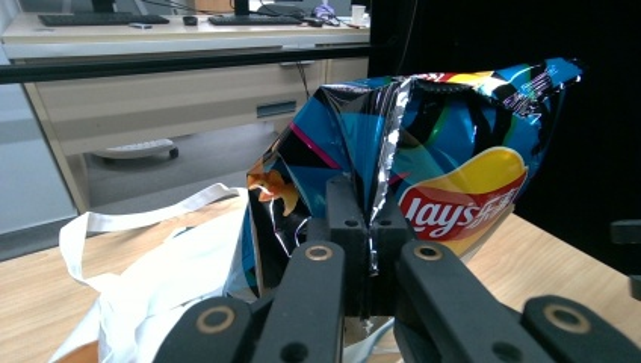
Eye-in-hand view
Prompt: What depth would a depth sensor at the camera report for the surface at column 330, row 292 (cm)? Return JSON.
Response: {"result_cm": 6.0}

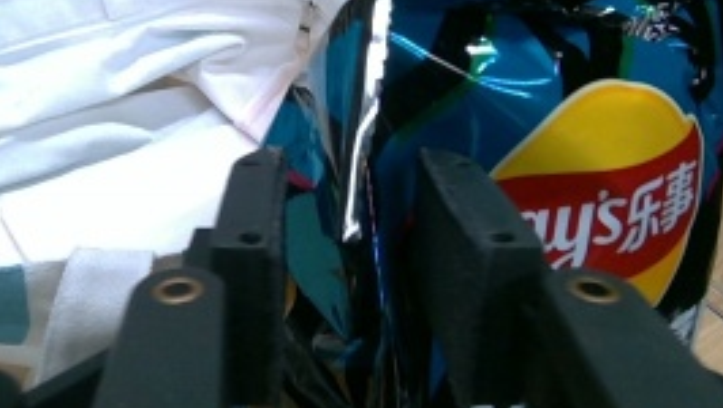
Prompt: What depth would a depth sensor at the camera report for the surface at column 457, row 267 (cm)? Return JSON.
Response: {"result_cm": 8.4}

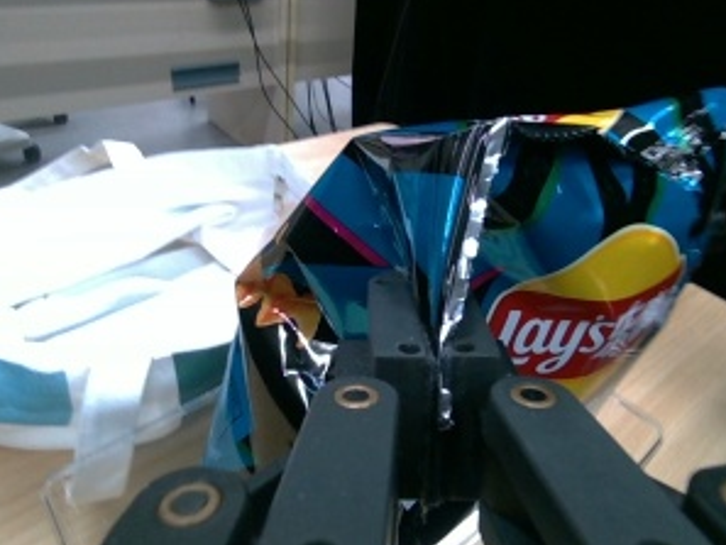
Prompt: What depth would a depth sensor at the camera report for the surface at column 575, row 233 (cm)? Return JSON.
Response: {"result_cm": 11.2}

